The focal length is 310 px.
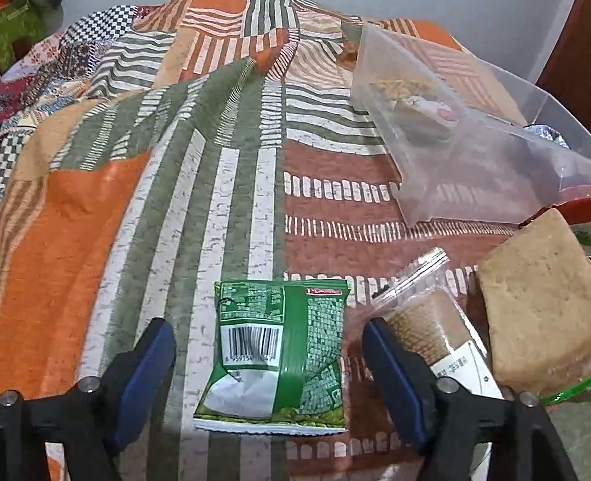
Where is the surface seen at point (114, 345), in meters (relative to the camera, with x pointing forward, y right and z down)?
(0.103, -0.071, 0.042)

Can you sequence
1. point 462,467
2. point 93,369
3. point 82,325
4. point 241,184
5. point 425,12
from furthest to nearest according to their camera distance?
point 425,12
point 241,184
point 82,325
point 93,369
point 462,467

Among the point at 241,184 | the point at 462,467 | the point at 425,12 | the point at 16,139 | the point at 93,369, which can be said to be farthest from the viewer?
the point at 425,12

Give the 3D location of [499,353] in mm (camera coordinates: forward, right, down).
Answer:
(102, 86, 46)

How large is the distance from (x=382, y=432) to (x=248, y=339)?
7.1cm

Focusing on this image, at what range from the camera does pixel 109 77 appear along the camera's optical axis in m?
0.330

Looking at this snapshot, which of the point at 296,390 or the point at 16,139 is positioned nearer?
the point at 296,390

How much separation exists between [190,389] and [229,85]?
220 mm

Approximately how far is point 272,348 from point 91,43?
952 millimetres

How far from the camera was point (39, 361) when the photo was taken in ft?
0.367

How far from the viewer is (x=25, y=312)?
0.434 feet

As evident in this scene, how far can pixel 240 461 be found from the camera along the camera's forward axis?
9.4 cm

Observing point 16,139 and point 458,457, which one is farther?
point 16,139

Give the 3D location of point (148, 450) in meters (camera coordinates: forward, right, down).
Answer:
(0.089, -0.055, 0.082)

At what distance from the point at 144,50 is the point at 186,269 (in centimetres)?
43.4

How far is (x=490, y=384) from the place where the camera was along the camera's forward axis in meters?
0.089

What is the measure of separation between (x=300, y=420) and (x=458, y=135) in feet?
0.444

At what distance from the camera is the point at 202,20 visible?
0.451 m

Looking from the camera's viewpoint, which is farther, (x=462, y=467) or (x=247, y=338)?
(x=247, y=338)

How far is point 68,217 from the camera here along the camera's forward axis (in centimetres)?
18.1

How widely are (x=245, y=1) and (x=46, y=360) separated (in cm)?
69.4

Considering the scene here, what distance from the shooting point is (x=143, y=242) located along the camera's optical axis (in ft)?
0.428

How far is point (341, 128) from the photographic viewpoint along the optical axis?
238mm
